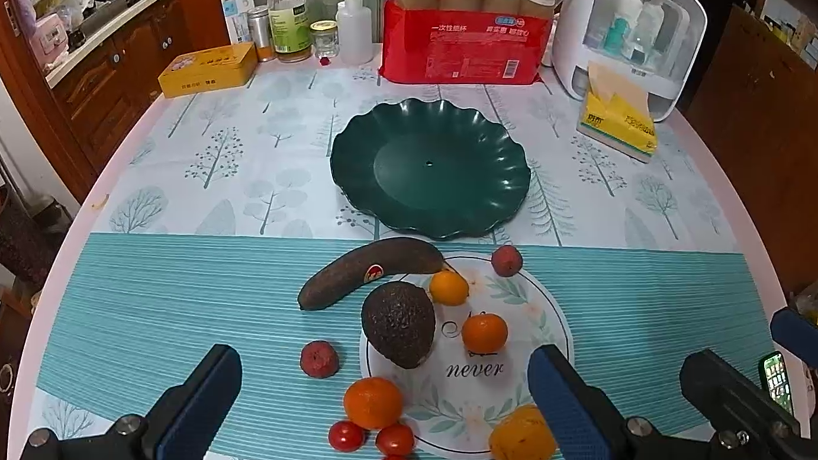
Operator: To crop the avocado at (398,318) out of the photo while keeping the yellow tissue pack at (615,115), which edge should you trim from: bottom or top?
Robot: bottom
Operator: With scissors working down from the picture's top, which of the yellow tissue pack or the avocado do they reach first?
Robot: the yellow tissue pack
Operator: Suppose the arm on whichever side of the frame is closer handles the yellow tissue pack. Is that the left-side arm?
Robot: no
Operator: To keep the avocado from colliding with the yellow tissue pack, which sideways direction in the image should it not be moved, left or right?
Robot: right
